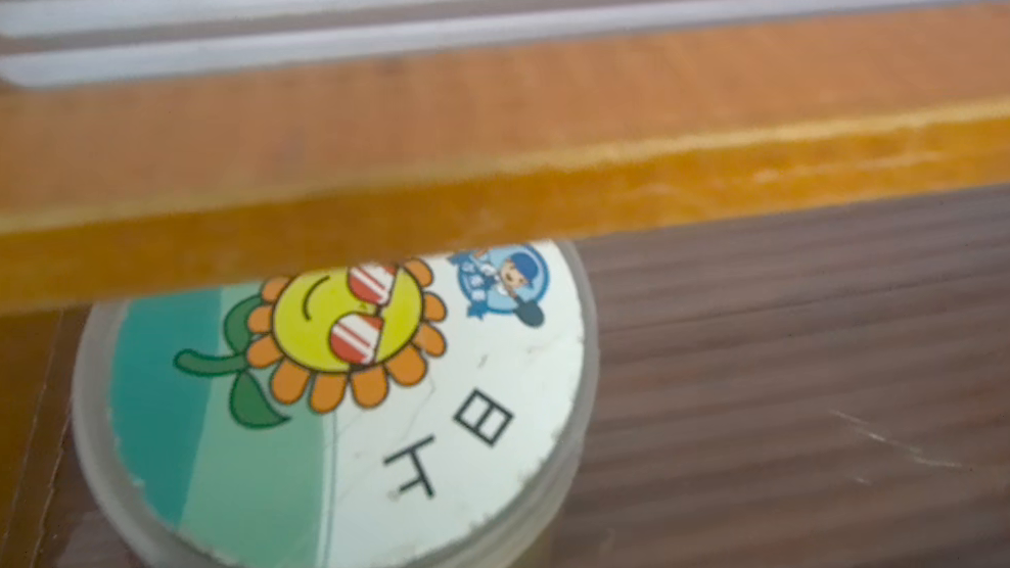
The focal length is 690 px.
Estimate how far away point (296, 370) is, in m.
0.107
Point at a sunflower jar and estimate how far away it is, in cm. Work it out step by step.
Position in the image: (327, 431)
Edges: (115, 523), (576, 463)
Size in the image = √((576 − 115)² + (523 − 463)²) = 465 px
True size ≈ 6.7 cm
Distance = focal length × true size ÷ size in the image = 690 × 6.7 ÷ 465 = 9.9 cm
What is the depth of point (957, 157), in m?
0.065
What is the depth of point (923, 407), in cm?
21.1
